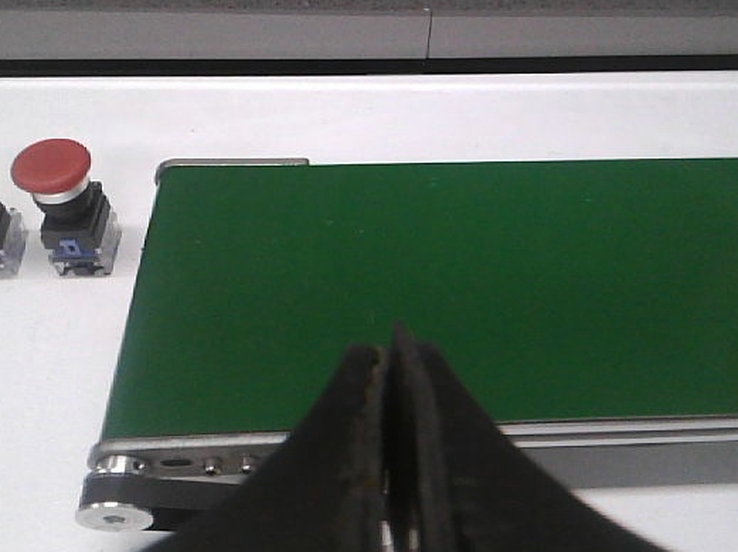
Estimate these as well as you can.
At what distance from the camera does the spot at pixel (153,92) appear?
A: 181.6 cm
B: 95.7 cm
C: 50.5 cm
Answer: C: 50.5 cm
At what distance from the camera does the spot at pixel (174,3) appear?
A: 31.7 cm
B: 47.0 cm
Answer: B: 47.0 cm
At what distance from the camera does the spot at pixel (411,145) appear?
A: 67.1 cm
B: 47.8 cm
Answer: B: 47.8 cm
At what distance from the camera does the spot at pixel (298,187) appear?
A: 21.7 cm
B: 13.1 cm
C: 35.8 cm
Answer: C: 35.8 cm
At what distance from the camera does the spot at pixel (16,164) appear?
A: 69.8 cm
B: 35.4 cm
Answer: B: 35.4 cm
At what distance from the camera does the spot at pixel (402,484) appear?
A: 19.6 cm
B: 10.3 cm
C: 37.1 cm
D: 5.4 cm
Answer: B: 10.3 cm
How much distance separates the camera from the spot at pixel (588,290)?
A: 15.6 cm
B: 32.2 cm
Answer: B: 32.2 cm
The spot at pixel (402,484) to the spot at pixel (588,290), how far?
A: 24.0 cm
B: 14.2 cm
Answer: A: 24.0 cm
